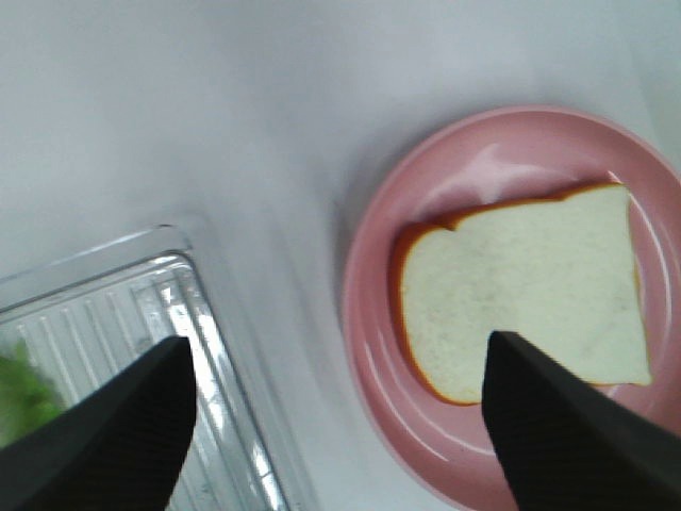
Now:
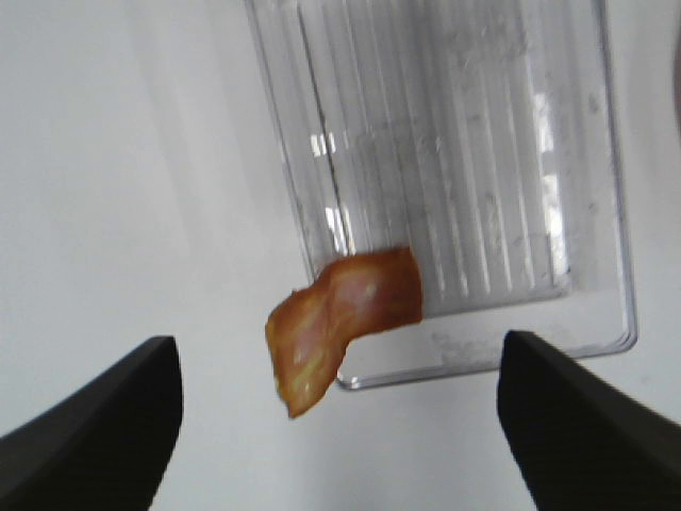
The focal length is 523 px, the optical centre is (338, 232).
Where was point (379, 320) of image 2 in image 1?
out of view
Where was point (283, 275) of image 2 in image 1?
out of view
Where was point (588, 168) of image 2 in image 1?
[290, 437]
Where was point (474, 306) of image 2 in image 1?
out of view
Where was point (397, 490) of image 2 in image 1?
out of view
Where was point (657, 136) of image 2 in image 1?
[342, 396]
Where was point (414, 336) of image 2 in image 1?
out of view
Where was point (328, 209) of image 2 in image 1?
out of view
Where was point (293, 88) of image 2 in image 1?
out of view
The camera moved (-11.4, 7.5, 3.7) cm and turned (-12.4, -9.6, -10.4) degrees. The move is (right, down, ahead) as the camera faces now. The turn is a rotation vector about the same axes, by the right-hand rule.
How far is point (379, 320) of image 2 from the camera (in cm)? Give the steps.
Same point in image 1: out of view, so can't triangulate
Depth by eye ≈ 26.9 cm
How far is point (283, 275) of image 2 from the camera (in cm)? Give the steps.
Same point in image 1: out of view, so can't triangulate
Depth by eye ≈ 27.4 cm
